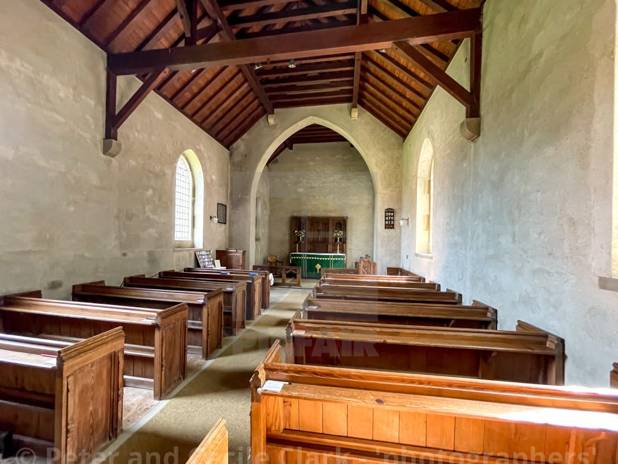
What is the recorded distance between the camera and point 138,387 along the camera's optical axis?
102 inches

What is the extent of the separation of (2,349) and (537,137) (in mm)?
3940

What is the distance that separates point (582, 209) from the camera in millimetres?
1714

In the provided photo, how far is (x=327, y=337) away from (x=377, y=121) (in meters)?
7.03

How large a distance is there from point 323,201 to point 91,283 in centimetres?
822

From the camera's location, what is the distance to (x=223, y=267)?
7585mm

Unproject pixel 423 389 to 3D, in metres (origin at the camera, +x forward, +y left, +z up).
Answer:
(1.18, -0.47, -0.64)

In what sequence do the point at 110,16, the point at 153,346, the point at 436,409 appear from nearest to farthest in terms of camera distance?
the point at 436,409, the point at 153,346, the point at 110,16

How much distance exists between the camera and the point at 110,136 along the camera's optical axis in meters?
4.10

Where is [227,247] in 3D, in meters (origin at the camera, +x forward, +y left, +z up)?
(8.24, 2.35, -0.44)

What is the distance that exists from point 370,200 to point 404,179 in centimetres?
340

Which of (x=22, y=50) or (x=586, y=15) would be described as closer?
(x=586, y=15)

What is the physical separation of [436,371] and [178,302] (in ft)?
8.87

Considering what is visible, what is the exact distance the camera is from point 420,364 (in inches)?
81.8

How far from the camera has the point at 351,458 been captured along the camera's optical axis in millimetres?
1165

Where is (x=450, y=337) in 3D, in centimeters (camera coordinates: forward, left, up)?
(194, -95, -71)

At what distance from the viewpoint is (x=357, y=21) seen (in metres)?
4.66

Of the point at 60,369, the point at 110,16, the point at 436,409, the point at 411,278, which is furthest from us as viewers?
the point at 411,278

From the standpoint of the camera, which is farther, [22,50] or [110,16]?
[110,16]

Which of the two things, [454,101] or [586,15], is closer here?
[586,15]

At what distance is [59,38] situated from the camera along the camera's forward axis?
3.42 m

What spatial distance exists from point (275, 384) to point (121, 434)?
155cm

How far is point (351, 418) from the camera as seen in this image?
1214 millimetres
